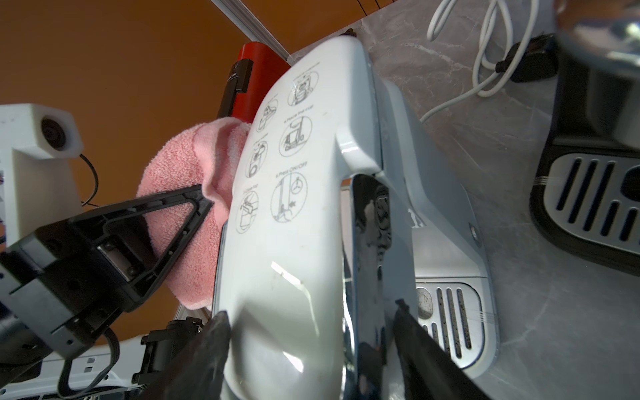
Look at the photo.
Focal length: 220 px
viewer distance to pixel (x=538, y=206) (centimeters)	20.5
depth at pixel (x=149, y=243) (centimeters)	16.6
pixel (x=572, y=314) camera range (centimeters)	18.7
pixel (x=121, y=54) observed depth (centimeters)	54.0
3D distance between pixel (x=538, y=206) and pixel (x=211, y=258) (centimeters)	28.8
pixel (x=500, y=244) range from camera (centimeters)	23.2
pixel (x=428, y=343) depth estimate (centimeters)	6.8
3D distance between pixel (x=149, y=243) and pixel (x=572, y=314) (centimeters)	34.3
